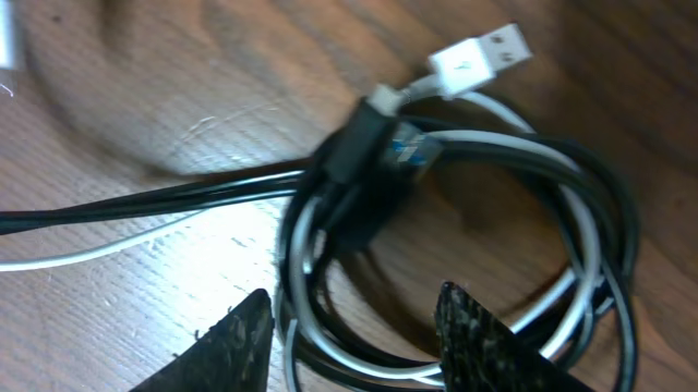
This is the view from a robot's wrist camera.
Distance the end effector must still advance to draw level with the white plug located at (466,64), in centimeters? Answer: Around 3.6 centimeters forward.
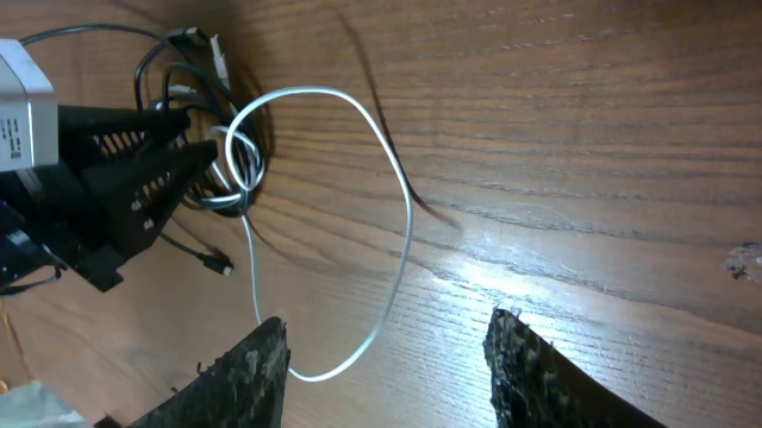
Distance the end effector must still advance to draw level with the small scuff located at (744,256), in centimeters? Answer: Around 6.0 centimeters forward.
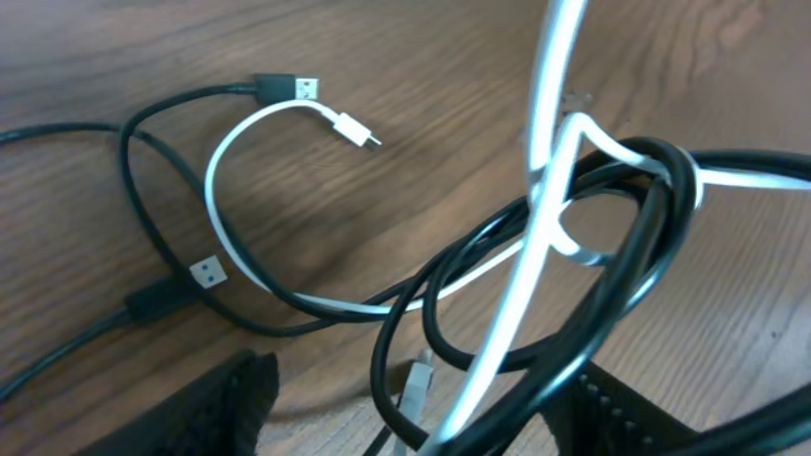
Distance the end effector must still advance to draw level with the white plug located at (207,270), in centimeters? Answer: Around 9.1 centimeters forward.
